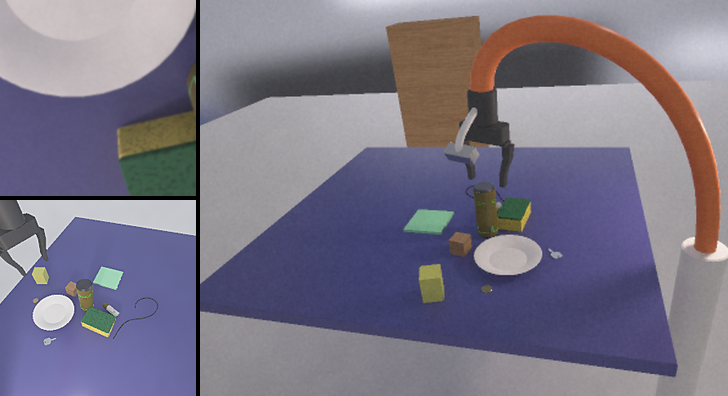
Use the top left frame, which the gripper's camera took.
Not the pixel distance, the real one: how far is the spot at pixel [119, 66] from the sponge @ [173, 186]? About 92 mm.
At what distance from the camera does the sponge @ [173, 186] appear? Estimated at 334 mm.
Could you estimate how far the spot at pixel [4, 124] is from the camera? About 354 mm from the camera.
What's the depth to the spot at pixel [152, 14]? Its depth is about 297 mm.
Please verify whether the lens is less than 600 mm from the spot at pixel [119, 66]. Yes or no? yes
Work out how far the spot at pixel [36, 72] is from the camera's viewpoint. Depth: 313 mm.
